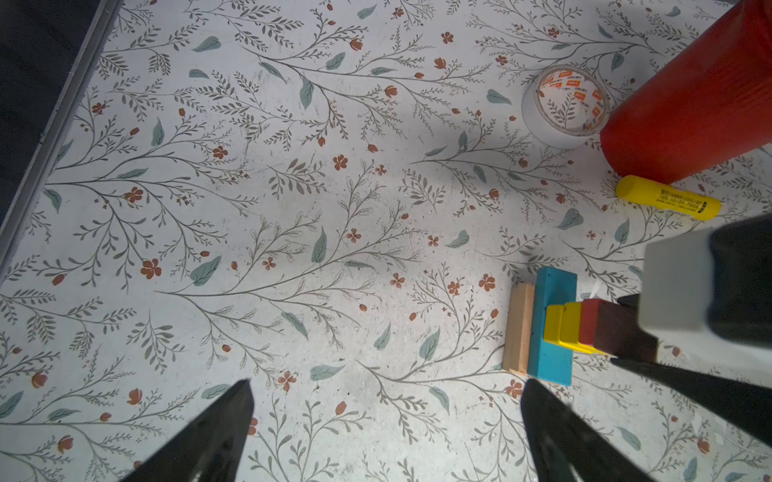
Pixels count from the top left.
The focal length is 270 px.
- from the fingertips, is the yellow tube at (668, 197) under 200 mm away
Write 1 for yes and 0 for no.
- 0
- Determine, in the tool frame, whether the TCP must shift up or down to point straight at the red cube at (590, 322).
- down
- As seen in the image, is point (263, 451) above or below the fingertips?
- below
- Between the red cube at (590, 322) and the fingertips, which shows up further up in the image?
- the red cube at (590, 322)
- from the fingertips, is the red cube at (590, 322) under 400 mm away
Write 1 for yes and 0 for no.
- 1
